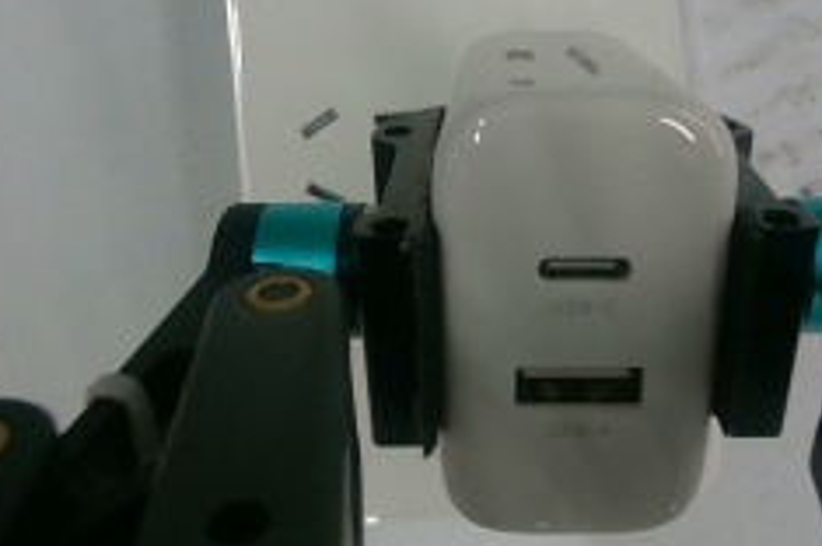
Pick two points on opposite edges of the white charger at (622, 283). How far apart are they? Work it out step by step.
Physical span ≈ 3.2 cm
Endpoints: (445, 283), (722, 283)
Apparent span = 722 − 445 = 277 px
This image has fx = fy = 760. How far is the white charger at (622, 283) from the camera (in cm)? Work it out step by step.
Distance = focal length × physical span / apparent span = 760 × 3.2 / 277 = 8.8 cm
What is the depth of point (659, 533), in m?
0.17
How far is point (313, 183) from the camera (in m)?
0.14
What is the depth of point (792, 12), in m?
0.17
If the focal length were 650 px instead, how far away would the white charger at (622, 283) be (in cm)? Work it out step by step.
Distance = focal length × physical span / apparent span = 650 × 3.2 / 277 = 7.5 cm
